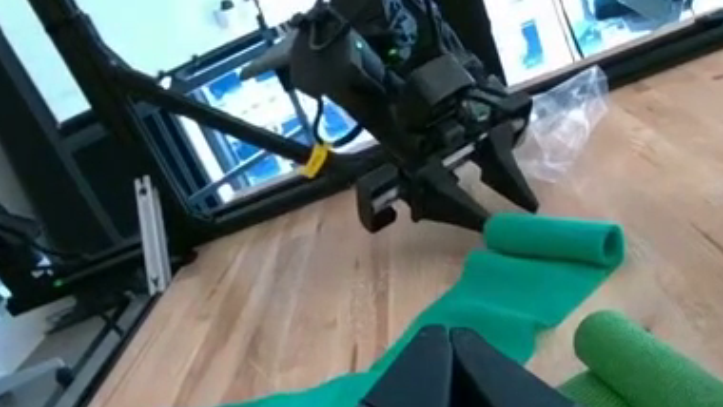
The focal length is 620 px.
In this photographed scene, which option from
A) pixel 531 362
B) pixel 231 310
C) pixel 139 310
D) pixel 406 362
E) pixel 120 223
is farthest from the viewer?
pixel 120 223

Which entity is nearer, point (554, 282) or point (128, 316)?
point (554, 282)

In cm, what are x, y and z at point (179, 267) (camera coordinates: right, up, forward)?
(-22.0, -7.8, 75.3)

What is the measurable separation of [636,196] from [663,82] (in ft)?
0.841

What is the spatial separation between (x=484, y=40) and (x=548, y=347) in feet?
2.638

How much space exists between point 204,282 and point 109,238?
241.9 centimetres

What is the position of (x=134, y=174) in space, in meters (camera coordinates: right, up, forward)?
(-0.278, 0.035, 0.770)

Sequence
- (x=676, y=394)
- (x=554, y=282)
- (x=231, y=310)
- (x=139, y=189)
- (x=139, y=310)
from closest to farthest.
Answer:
(x=676, y=394)
(x=554, y=282)
(x=231, y=310)
(x=139, y=310)
(x=139, y=189)

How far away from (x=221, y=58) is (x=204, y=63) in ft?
0.345

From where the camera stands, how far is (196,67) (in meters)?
3.156

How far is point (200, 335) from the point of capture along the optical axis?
21.88 inches

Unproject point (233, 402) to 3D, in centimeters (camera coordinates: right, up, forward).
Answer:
(-9.1, -14.2, 43.4)

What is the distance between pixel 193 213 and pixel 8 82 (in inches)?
92.42

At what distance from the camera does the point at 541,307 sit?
0.385 meters

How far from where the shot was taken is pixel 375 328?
44.8 centimetres

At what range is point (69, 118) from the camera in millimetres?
2767

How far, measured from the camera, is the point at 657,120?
575mm

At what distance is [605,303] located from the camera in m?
0.364

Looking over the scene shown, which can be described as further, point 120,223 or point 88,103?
point 120,223

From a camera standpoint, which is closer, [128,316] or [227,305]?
[227,305]

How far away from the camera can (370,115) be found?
53.7 cm

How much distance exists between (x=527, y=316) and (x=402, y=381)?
321 millimetres

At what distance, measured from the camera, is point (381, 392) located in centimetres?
7.6
